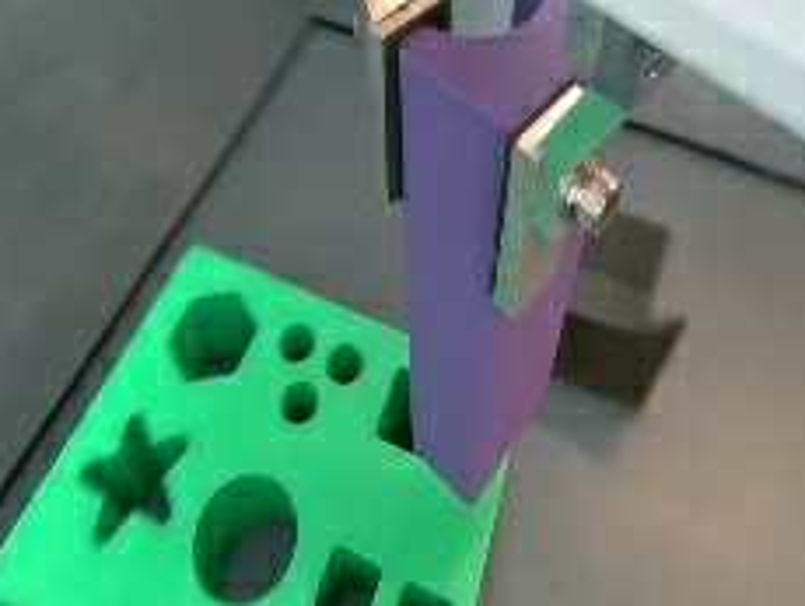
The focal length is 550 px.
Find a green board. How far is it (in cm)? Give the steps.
Location: (183, 530)
Endpoints: (34, 497), (478, 596)
Apparent span = sqrt((478 - 34)^2 + (596 - 497)^2) = 455 px
Physical span: about 23.4 cm
Distance from the camera = focal length * physical span / apparent span = 550 * 23.4 / 455 = 28.3 cm
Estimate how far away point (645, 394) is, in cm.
36.7
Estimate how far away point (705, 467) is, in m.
0.362
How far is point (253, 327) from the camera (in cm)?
36.5
